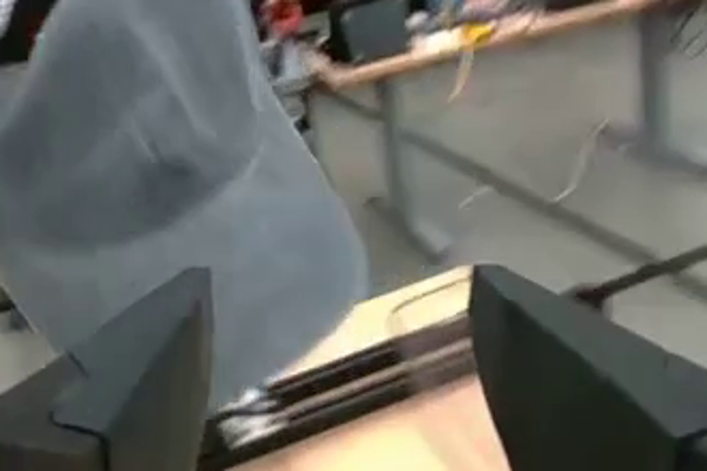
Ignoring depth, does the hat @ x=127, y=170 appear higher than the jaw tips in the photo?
Yes
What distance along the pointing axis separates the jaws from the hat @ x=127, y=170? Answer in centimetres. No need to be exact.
About 14 centimeters
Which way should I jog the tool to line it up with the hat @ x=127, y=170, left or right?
Left
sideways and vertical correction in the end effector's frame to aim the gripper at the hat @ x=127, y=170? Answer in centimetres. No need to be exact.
Left 6 centimeters, then down 3 centimeters
